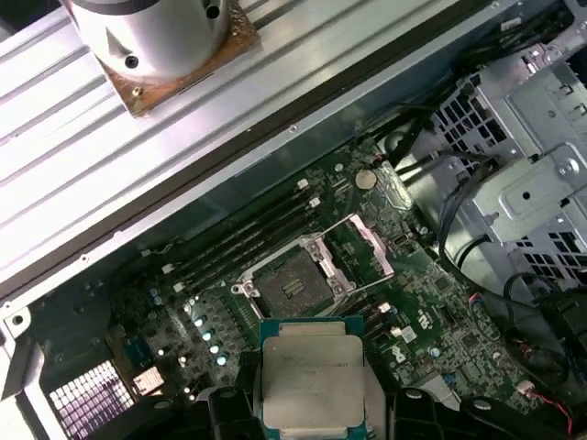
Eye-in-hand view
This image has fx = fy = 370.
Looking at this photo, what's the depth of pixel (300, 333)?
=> 0.156 m.
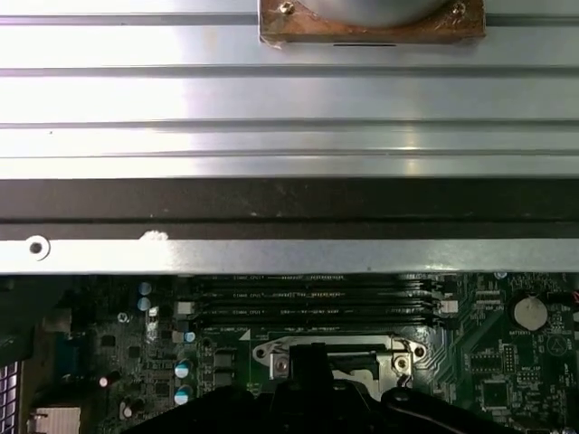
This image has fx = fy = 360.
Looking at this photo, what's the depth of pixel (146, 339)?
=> 0.211 m.
